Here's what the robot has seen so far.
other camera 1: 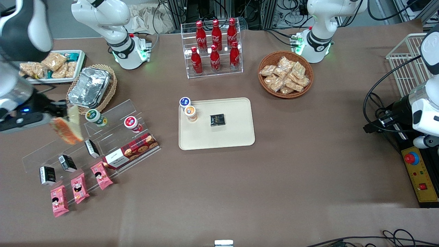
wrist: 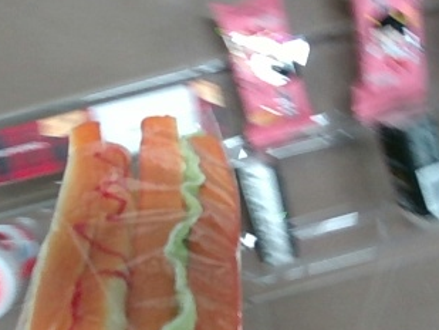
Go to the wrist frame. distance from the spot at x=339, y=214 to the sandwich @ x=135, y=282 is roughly 0.44m
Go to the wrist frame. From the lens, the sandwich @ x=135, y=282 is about 0.12m away.
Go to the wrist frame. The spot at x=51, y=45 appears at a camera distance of 0.51m.
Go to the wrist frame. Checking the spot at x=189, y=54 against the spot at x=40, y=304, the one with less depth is the spot at x=40, y=304.
